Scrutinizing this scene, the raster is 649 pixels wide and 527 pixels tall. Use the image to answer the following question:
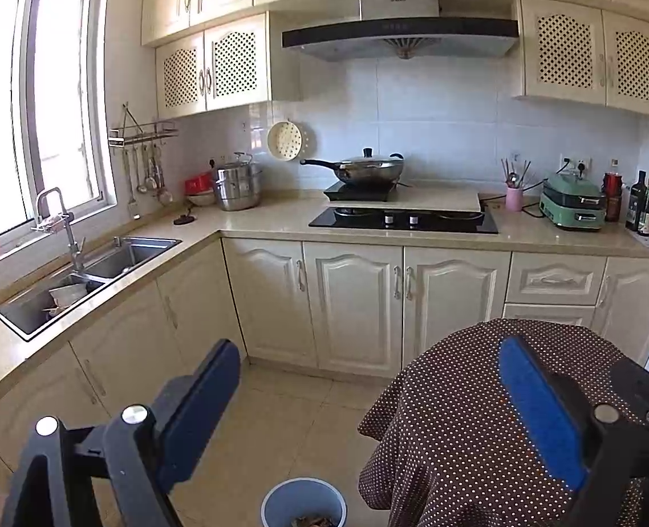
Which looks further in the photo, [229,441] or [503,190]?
[503,190]

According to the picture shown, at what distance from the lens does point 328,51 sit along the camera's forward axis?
1317 mm

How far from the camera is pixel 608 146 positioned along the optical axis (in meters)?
1.253

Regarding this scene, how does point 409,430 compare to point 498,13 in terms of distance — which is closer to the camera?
point 409,430

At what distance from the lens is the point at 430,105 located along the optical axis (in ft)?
4.984

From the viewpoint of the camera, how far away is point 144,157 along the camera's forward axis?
65.31 inches

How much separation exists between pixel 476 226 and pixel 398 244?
13.03 inches

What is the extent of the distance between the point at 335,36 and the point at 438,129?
0.721m

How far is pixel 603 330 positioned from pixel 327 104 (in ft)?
5.605

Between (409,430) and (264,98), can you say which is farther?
(264,98)

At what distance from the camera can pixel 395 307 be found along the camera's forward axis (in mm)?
1391

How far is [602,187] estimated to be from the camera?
121.5 cm

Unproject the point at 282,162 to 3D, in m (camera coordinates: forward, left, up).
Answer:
(1.903, 0.243, 0.562)

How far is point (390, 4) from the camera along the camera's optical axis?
1073 mm

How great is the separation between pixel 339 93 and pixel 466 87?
0.641 metres

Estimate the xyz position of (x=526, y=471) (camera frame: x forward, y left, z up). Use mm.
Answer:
(428, -313, -348)

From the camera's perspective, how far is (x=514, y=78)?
1178mm

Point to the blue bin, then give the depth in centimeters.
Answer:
(304, 520), 94.4 centimeters
